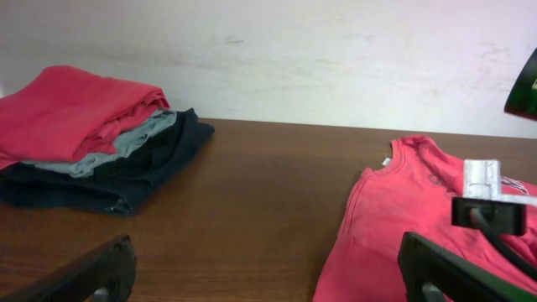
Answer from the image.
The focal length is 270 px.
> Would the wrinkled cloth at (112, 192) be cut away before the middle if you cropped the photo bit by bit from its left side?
Yes.
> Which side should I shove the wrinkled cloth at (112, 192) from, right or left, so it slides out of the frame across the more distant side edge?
Left.
